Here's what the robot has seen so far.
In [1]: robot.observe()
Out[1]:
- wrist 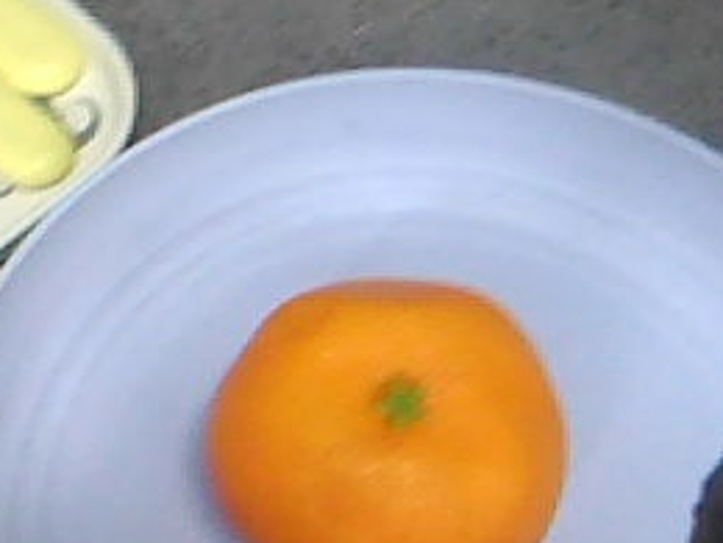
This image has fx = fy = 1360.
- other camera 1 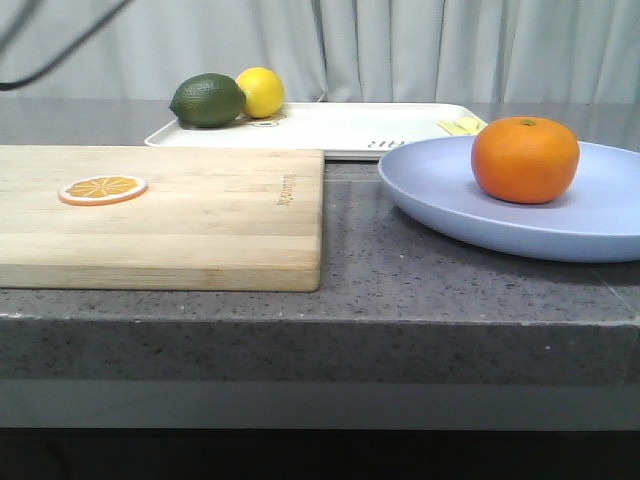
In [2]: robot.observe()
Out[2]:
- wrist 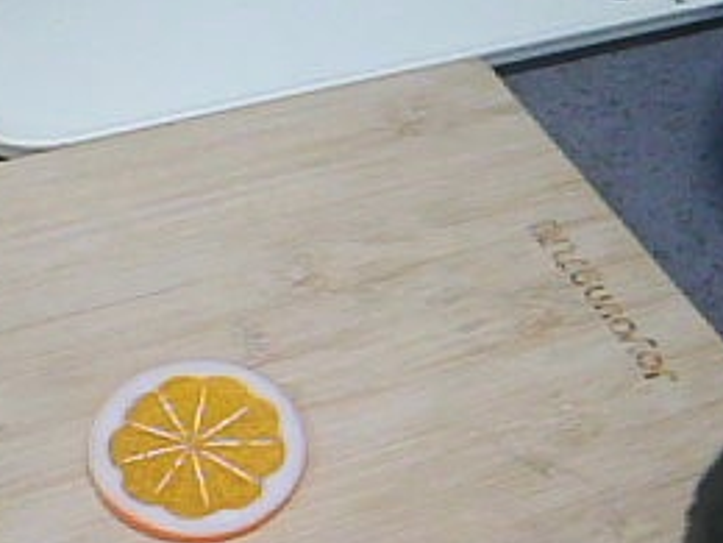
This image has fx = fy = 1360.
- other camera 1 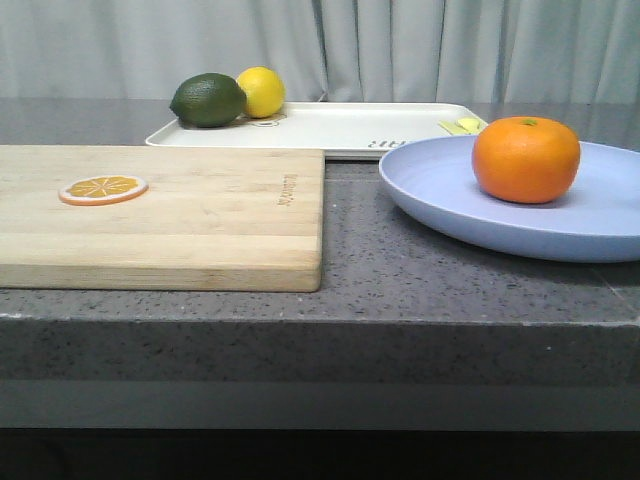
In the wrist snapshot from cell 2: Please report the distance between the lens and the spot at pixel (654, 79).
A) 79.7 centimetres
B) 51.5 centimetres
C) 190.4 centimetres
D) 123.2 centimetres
B
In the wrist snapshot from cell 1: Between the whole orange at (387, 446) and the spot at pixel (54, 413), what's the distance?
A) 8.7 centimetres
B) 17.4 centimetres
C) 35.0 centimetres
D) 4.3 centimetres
A
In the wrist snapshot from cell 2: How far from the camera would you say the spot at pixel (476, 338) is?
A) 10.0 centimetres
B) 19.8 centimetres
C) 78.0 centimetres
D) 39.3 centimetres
D
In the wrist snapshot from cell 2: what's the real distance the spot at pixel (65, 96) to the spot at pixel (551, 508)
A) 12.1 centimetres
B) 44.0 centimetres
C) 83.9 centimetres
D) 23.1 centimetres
D
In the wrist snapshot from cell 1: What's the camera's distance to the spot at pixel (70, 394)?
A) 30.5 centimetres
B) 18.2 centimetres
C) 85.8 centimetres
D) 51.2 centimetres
A
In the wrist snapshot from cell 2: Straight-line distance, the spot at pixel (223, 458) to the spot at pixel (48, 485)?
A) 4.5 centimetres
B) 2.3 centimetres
A
